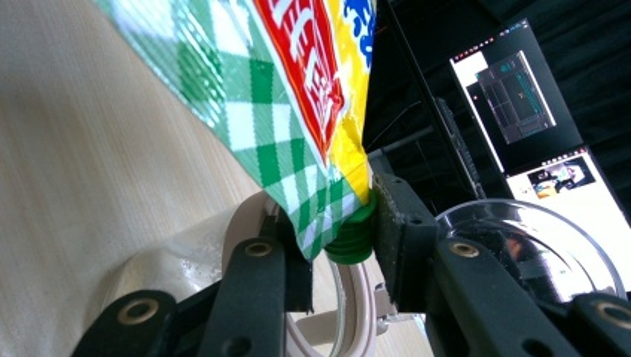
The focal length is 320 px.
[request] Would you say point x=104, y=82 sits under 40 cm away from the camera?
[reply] Yes.
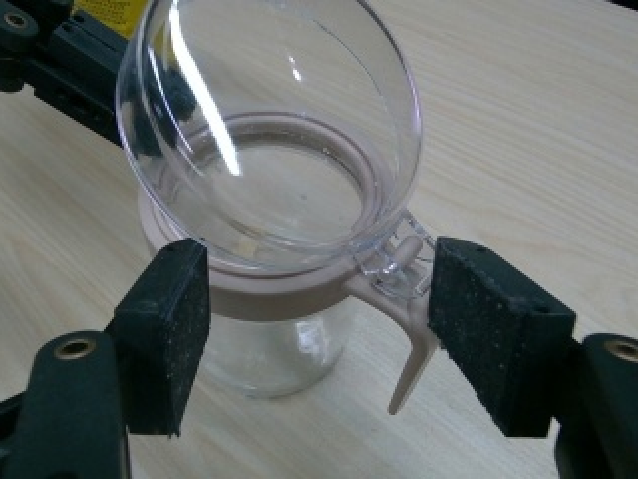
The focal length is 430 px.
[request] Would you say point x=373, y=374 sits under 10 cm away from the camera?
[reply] No.
